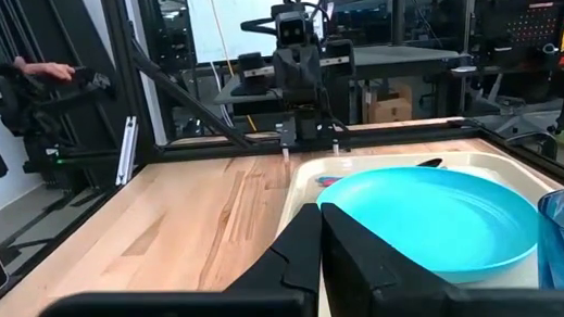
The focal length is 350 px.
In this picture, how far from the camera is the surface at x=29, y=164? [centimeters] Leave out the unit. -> 78.7
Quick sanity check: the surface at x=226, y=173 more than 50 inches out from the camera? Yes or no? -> No.
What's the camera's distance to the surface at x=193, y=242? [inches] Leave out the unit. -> 18.1
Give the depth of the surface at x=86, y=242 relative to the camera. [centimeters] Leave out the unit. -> 48.4
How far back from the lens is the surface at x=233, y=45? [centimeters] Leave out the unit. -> 305.6
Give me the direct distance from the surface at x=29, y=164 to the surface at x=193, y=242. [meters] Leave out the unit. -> 0.561
